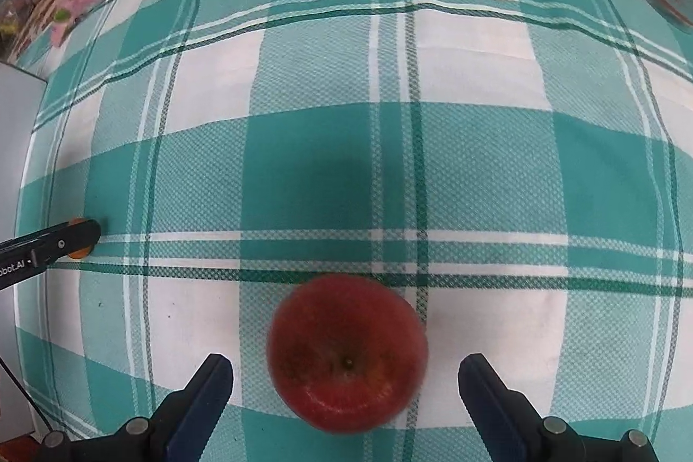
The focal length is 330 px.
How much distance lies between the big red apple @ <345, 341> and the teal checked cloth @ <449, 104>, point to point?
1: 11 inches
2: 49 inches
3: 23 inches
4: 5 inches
4
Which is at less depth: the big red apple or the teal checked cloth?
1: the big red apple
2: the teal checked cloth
1
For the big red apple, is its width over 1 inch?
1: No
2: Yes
2
